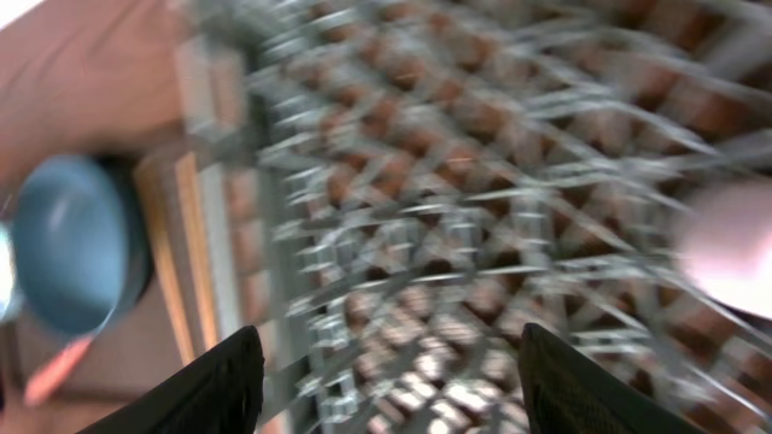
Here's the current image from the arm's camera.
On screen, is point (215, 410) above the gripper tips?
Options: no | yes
no
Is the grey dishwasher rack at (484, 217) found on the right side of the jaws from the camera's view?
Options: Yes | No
Yes
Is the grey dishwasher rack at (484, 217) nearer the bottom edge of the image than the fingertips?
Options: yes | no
no
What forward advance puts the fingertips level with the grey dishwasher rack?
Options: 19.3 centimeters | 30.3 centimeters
19.3 centimeters
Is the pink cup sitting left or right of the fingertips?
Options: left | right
right
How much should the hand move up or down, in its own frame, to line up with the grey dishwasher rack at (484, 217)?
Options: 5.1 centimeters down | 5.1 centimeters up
5.1 centimeters down
